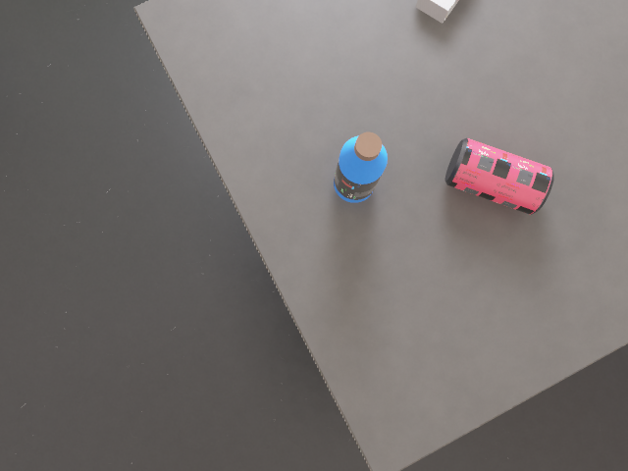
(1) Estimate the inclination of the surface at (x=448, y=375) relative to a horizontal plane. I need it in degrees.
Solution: 0
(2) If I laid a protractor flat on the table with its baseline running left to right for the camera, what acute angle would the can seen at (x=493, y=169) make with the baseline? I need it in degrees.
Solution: 20
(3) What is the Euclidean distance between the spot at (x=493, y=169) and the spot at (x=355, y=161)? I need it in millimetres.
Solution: 191
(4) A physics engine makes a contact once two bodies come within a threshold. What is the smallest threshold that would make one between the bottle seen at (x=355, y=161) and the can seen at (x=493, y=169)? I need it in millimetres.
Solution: 90
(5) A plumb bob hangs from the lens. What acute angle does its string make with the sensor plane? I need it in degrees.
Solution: 78
